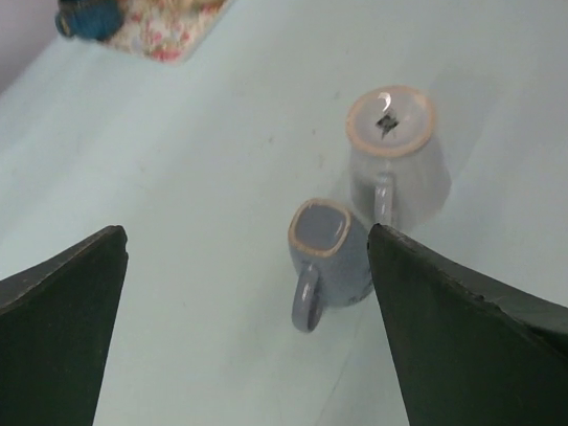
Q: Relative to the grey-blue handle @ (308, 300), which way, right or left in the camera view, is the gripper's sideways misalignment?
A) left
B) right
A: A
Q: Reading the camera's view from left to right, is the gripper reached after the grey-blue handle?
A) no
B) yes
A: A
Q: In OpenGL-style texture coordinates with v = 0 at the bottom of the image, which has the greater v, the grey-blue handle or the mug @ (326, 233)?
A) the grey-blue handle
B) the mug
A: B
